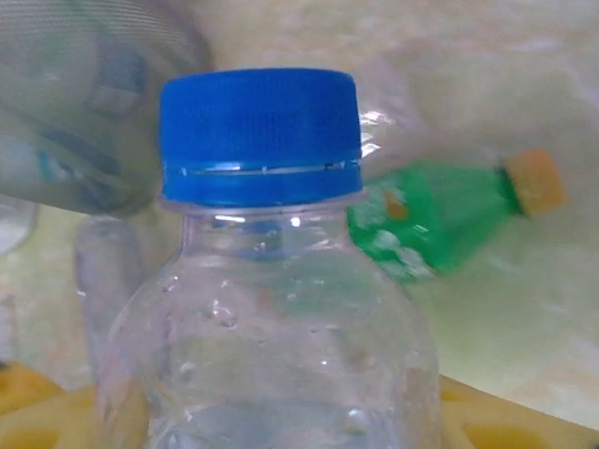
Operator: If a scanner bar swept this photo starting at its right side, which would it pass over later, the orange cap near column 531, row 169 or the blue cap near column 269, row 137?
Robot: The blue cap
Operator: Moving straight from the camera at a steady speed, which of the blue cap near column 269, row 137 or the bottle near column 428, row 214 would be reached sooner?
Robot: The blue cap
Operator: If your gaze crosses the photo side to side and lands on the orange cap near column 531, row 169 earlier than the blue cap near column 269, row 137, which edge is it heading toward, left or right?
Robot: Left
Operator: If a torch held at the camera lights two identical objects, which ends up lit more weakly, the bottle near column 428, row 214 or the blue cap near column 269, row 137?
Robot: The bottle
